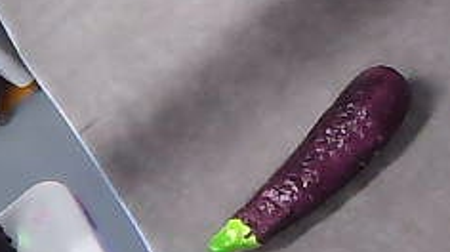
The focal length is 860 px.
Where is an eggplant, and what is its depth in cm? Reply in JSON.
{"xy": [315, 155], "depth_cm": 55.5}
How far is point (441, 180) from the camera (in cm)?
54.6
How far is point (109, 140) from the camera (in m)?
0.681
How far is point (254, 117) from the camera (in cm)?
63.6
